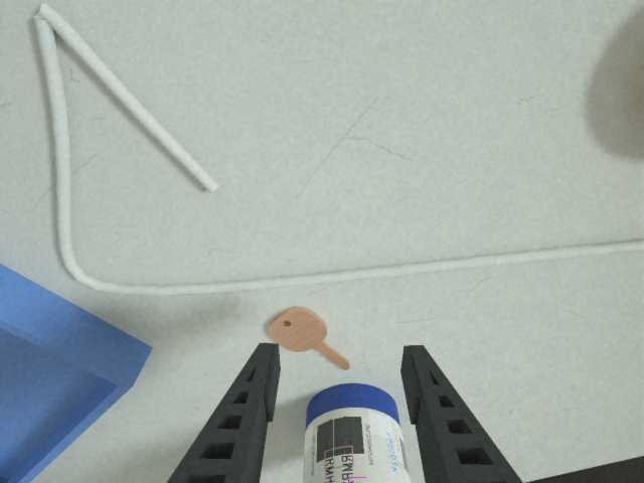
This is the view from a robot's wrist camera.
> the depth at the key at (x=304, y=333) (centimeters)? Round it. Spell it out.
Eighteen centimetres
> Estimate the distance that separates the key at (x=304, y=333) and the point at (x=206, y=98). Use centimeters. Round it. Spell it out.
Eleven centimetres
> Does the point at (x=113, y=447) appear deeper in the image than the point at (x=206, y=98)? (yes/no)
Yes
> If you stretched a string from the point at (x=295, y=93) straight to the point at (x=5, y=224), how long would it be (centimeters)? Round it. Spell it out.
Thirteen centimetres
